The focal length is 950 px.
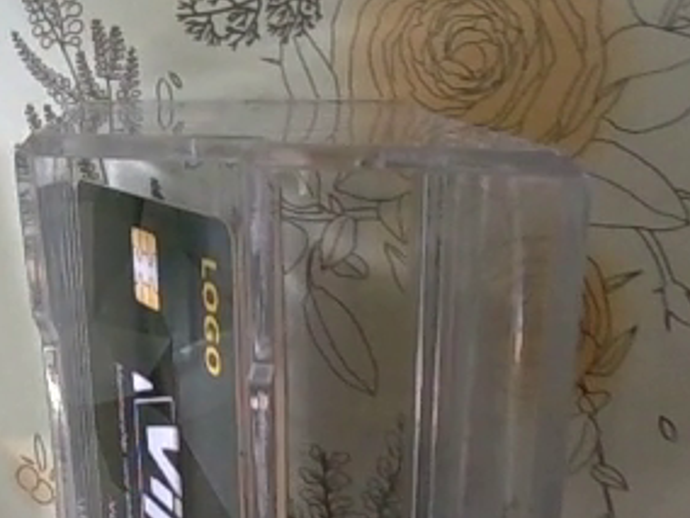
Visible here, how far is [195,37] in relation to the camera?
155 millimetres

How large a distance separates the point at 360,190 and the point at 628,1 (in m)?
0.047

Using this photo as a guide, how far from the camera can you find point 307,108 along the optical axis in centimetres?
14.6

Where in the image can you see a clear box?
(484, 392)

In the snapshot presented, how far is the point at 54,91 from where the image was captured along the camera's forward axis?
0.161 m

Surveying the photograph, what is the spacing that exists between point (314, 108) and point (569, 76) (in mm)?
38

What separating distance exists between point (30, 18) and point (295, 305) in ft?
0.215

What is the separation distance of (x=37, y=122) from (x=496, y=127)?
0.077m

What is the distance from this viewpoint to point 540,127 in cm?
14.9

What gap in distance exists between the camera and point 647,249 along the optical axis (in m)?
0.149

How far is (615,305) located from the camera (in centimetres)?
15.2

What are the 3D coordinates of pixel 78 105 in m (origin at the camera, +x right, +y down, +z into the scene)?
(-0.045, -0.026, 0.161)

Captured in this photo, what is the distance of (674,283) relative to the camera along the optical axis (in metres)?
0.150

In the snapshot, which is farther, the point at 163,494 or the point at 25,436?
the point at 25,436

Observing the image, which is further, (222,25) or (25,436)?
(25,436)

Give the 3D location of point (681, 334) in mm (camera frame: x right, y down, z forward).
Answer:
(52, 12, 151)

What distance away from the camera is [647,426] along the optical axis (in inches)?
6.09
